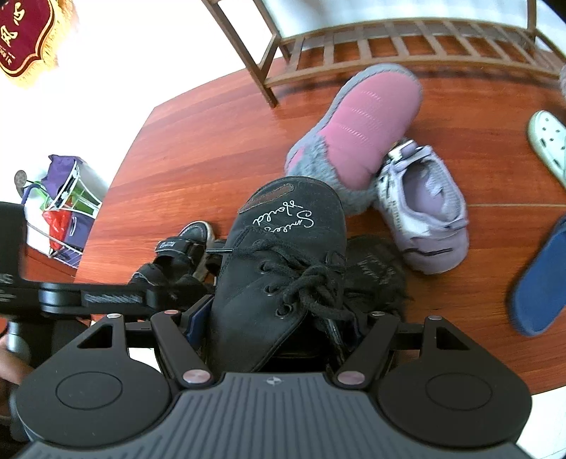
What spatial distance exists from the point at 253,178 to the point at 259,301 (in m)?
0.33

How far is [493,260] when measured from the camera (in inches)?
8.73

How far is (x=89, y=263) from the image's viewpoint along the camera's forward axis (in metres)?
0.51

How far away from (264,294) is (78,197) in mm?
1641

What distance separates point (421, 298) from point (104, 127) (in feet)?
4.09

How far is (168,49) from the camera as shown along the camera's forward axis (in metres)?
0.58

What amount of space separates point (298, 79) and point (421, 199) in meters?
0.31

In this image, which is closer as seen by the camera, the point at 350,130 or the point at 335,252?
the point at 335,252

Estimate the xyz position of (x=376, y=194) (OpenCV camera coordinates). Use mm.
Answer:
(100, -38, 271)

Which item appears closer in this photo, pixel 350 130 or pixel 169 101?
pixel 350 130

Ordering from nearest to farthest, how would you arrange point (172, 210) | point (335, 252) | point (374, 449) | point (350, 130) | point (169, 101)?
point (374, 449)
point (335, 252)
point (350, 130)
point (172, 210)
point (169, 101)

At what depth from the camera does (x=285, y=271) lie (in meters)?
0.11

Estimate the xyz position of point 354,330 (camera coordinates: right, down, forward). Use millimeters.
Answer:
(27, 38, 91)

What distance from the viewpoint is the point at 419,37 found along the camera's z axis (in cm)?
43.8

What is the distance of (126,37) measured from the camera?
20.66 inches

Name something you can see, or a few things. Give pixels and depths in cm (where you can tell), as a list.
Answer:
- white clog [548, 141]
- black laced suede shoe [279, 269]: 11.1 cm
- blue slipper [541, 283]
- shoe rack [389, 46]: 45.1 cm

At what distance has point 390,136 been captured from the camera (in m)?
0.23

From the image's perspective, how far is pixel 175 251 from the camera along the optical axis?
12.84 inches
